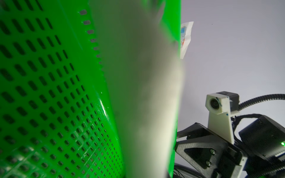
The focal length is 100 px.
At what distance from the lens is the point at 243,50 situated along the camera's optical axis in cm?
44.0

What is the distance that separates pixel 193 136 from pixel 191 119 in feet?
1.45

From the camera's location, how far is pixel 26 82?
0.231ft

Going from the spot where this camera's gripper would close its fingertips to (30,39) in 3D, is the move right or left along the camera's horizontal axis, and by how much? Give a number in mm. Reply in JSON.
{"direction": "left", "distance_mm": 77}

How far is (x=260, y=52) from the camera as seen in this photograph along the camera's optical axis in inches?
16.46

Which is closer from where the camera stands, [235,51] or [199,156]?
[199,156]

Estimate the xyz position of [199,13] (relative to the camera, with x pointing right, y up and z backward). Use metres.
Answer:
(0.259, 0.322, -0.469)

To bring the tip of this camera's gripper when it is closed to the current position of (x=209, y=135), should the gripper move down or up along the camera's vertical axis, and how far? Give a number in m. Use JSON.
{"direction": "down", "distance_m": 0.036}

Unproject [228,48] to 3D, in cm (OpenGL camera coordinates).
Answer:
(38.7, 16.9, -45.7)

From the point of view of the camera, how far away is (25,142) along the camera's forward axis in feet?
0.24

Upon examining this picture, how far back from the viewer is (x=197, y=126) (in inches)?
8.05

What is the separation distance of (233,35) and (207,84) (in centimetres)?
22.5

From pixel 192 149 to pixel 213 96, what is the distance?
98 millimetres

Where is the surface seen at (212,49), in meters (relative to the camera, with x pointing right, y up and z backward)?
(0.329, 0.171, -0.480)

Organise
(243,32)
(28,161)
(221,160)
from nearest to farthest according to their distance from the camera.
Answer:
(28,161) < (221,160) < (243,32)

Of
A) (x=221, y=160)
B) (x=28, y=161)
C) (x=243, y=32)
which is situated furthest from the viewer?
(x=243, y=32)

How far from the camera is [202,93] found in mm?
537

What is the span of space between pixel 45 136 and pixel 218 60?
2.013 feet

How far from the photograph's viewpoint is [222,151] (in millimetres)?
168

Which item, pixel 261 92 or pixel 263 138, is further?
pixel 261 92

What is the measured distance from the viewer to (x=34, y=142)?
76 mm

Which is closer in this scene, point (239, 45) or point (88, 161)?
point (88, 161)

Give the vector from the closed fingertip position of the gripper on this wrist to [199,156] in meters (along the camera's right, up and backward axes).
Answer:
(0.048, -0.004, 0.008)

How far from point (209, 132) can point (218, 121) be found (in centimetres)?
2.6

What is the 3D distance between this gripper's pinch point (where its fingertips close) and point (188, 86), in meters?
0.52

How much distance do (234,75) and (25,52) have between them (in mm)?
645

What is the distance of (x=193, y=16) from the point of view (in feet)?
1.57
